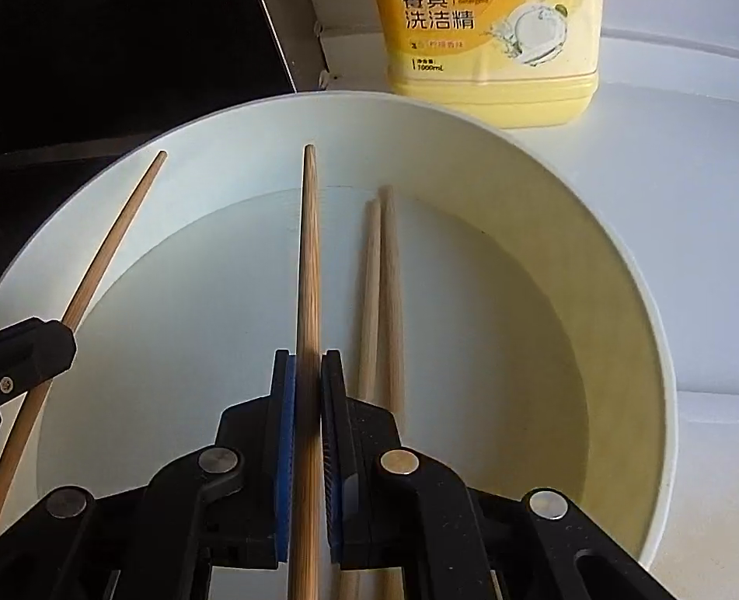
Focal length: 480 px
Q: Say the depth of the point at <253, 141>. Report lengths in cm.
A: Roughly 23.3 cm
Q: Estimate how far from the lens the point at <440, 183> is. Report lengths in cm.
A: Roughly 22.5 cm
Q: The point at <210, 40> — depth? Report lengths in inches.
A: Roughly 10.5 in
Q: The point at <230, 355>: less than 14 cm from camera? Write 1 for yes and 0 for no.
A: 0
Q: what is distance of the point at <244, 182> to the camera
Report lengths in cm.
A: Roughly 25.2 cm
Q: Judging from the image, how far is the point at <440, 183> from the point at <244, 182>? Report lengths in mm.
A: Roughly 108 mm
